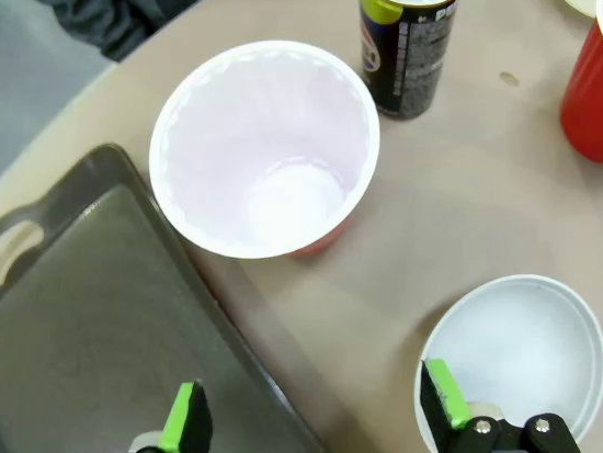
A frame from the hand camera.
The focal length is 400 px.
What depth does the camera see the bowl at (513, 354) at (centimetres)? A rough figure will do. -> It's 21 centimetres away.
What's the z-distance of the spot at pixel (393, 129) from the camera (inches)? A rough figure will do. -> Roughly 10 inches from the viewpoint.
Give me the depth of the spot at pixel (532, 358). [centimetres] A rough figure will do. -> Estimated at 20 centimetres.
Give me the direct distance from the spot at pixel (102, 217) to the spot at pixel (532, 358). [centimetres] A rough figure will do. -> Looks like 30 centimetres.
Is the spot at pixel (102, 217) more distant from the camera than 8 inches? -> yep
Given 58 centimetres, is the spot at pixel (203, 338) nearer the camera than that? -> yep
